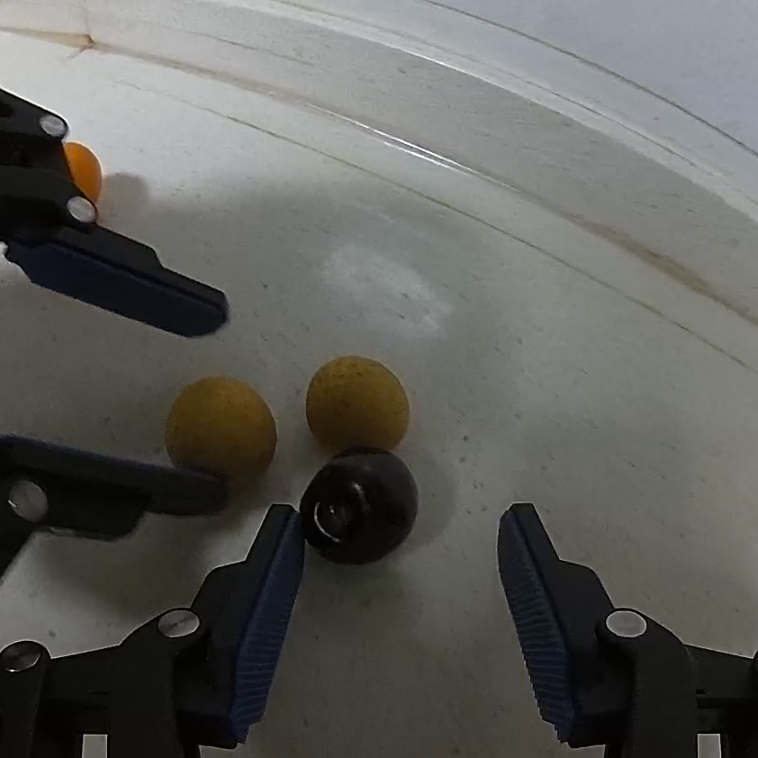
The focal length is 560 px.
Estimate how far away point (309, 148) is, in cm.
21.6
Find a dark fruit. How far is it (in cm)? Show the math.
Location: (359, 507)
Edge pixels: (300, 512), (417, 502)
Apparent size = √((417 - 300)² + (512 - 502)²) = 117 px
Actual size ≈ 2.5 cm
Distance = focal length · actual size / apparent size = 560 · 2.5 / 117 = 12.0 cm
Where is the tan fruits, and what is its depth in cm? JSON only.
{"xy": [220, 432], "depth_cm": 11.9}
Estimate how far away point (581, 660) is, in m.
0.070
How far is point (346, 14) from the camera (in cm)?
20.3
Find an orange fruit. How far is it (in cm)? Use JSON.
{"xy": [85, 166], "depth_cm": 15.7}
